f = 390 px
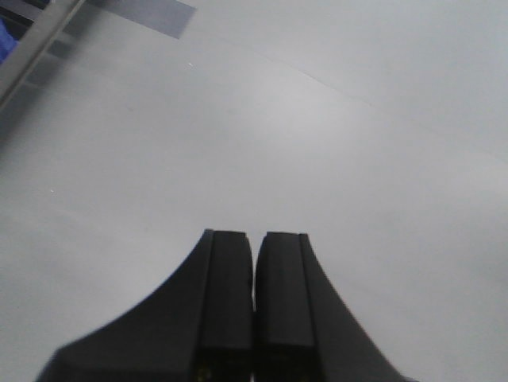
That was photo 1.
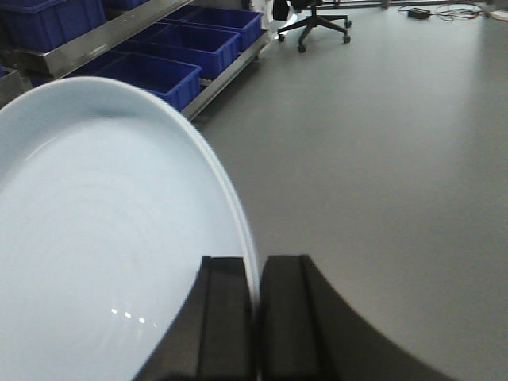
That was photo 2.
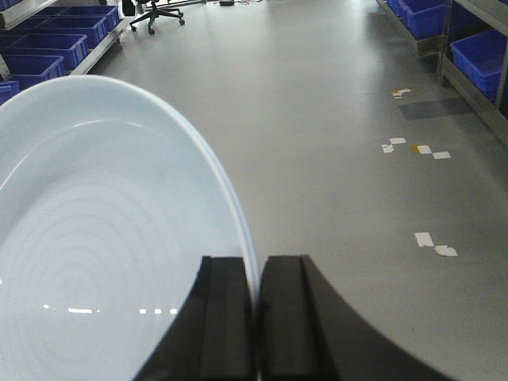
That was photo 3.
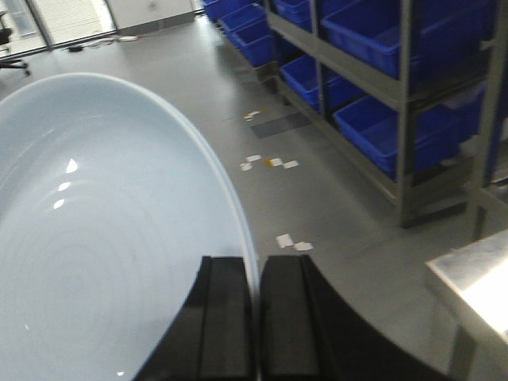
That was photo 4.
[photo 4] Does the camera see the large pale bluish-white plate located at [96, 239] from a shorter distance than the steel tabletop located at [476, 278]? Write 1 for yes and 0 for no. 1
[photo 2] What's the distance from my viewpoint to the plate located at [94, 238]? 0.18 m
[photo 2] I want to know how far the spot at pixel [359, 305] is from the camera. 1.26 m
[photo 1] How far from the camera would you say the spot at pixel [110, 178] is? 1.08 m
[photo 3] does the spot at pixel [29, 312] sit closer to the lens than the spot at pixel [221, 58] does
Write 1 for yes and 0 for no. 1
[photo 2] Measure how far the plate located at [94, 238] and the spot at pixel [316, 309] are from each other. 0.12 m
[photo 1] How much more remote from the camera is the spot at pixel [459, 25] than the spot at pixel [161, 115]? 0.23 m
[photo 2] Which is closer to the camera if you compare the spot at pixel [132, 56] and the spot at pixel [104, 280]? The spot at pixel [104, 280]
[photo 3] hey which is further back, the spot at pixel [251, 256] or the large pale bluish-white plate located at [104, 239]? The large pale bluish-white plate located at [104, 239]
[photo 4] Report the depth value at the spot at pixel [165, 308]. 0.15 m
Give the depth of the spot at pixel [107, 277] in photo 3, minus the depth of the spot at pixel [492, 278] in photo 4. -0.22 m
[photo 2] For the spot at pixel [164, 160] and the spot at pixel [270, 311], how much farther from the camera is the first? 0.08 m
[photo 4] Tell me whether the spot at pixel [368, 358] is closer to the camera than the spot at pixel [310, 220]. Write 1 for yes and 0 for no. 1
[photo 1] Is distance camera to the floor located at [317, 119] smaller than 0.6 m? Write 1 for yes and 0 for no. 0
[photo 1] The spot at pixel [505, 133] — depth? 1.23 m
